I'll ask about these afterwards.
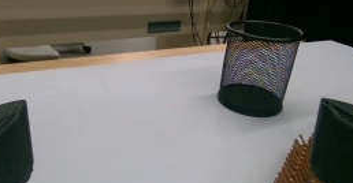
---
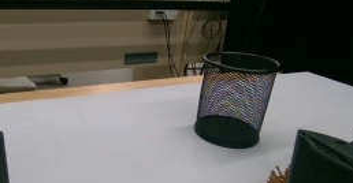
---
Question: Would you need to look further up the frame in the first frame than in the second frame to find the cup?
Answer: yes

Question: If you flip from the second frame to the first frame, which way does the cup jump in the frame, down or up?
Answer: up

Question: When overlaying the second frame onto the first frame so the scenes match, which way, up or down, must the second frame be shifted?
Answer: up

